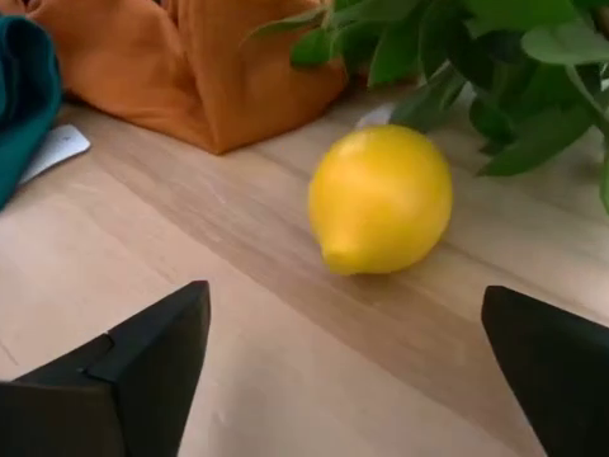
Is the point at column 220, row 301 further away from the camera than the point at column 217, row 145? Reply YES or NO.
NO
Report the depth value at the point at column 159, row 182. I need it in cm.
18.4 centimetres
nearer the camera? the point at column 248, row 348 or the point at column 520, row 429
The point at column 520, row 429
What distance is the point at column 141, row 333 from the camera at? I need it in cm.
7.4 centimetres
